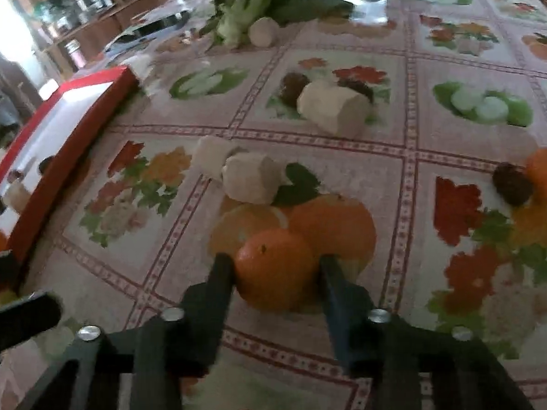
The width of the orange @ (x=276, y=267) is 3.3 cm.
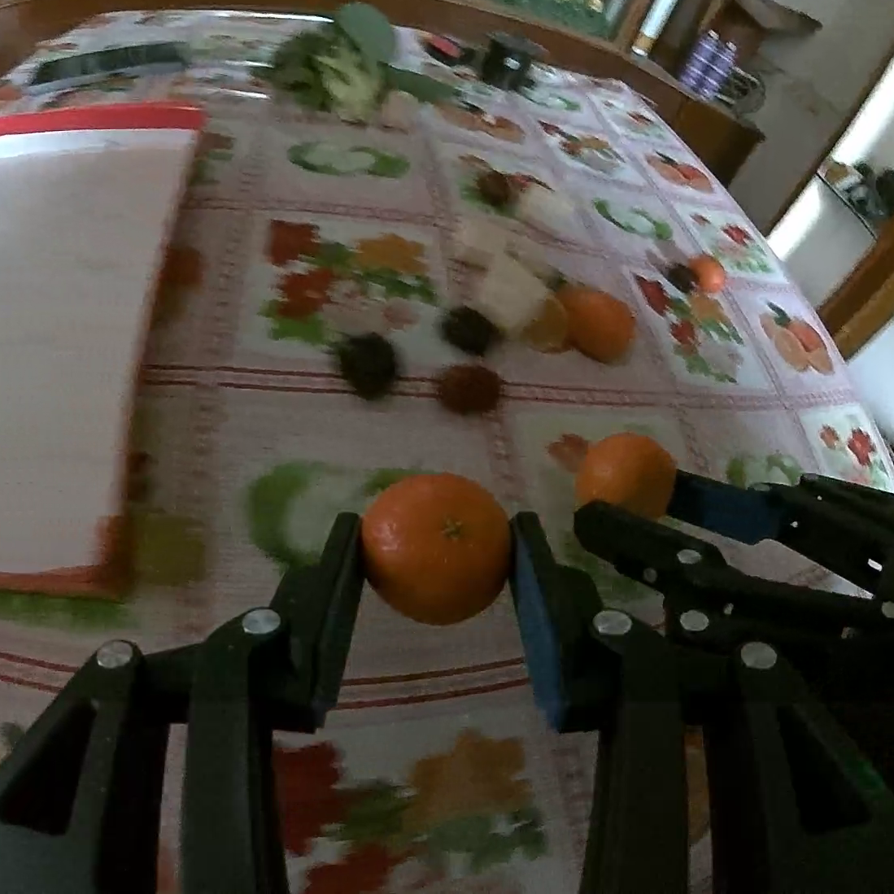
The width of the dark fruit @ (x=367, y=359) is 2.3 cm.
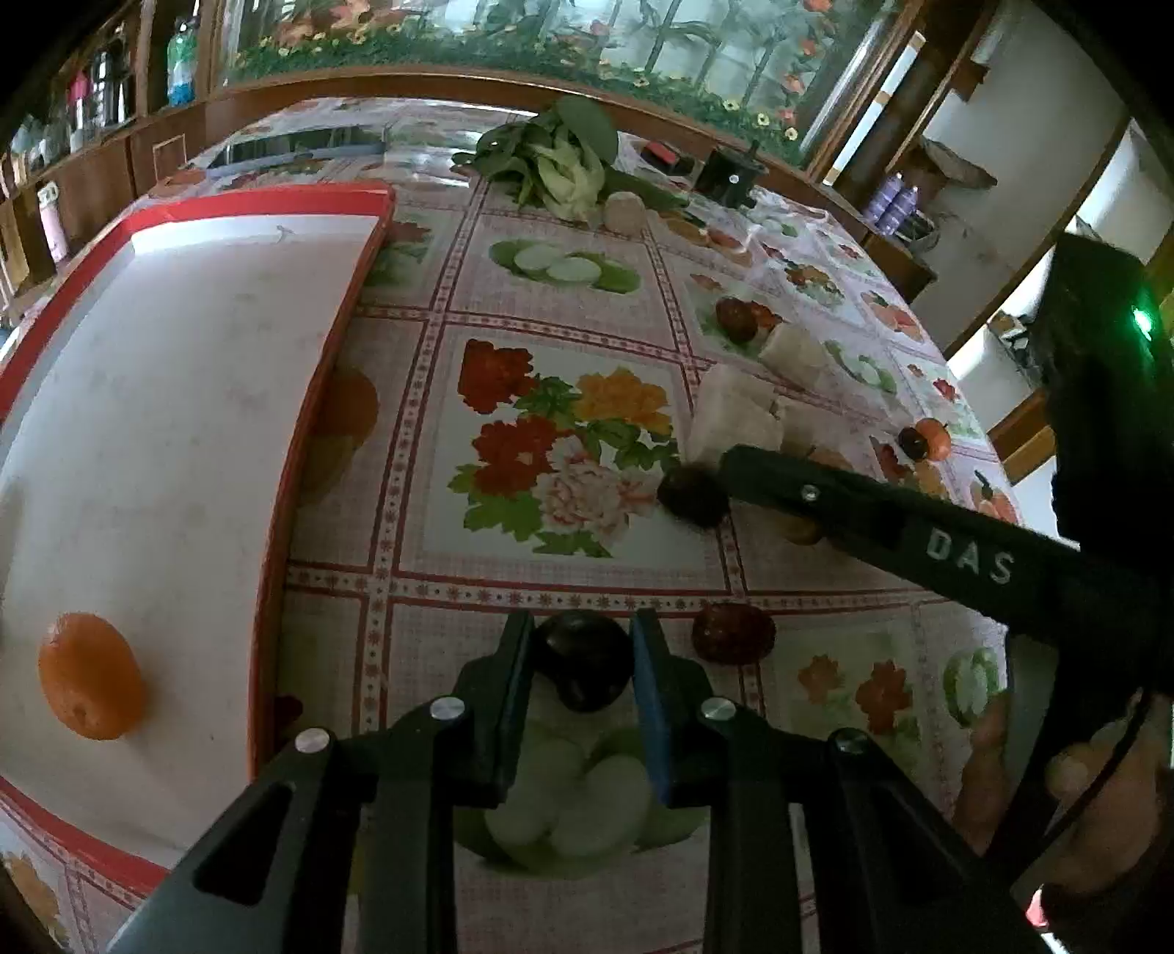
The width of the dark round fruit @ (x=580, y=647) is 2.3 cm.
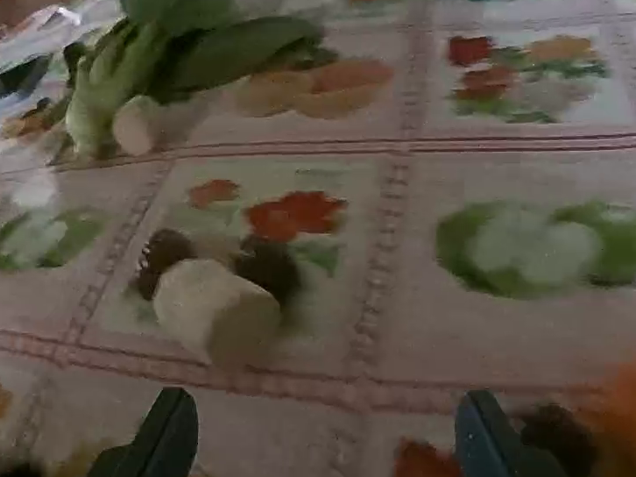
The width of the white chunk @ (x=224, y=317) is 2.8 cm.
